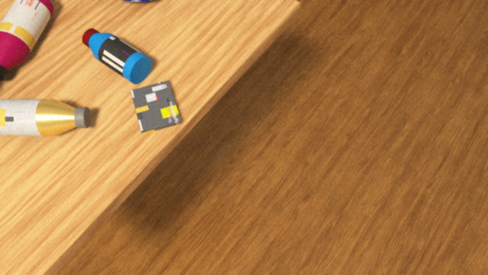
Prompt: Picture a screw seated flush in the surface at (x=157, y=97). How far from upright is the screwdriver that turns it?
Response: 0°

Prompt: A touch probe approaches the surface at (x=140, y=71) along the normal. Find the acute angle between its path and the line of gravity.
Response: 90°

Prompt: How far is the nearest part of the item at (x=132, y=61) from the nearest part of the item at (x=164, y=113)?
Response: 0.8 centimeters

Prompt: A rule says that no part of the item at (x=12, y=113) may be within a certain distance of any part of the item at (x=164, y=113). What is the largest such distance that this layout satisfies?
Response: 6.2 centimeters

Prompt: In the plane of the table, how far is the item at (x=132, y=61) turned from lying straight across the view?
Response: 37°

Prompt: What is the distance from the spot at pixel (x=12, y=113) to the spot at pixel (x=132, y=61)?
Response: 17.6 centimeters

